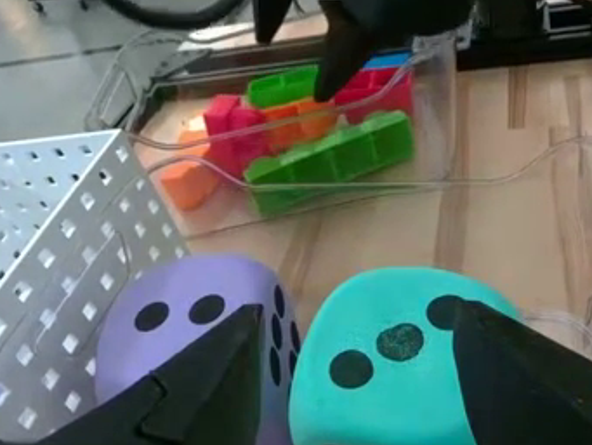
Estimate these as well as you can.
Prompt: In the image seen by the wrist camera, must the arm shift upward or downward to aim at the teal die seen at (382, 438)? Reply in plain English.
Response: To face the teal die seen at (382, 438) head-on, the arm should shift in its camera frame down.

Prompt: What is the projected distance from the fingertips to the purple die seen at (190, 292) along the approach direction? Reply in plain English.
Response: The approach depth from the fingertips to the purple die seen at (190, 292) is about 5.4 in.

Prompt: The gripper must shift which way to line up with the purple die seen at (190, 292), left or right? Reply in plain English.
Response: In this image, the purple die seen at (190, 292) sits on the gripper's left.

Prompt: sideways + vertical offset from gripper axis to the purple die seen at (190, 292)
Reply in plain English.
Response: To line the gripper up with the purple die seen at (190, 292) in its own frame, it should move 2.6 in to the left and 2.5 in down.

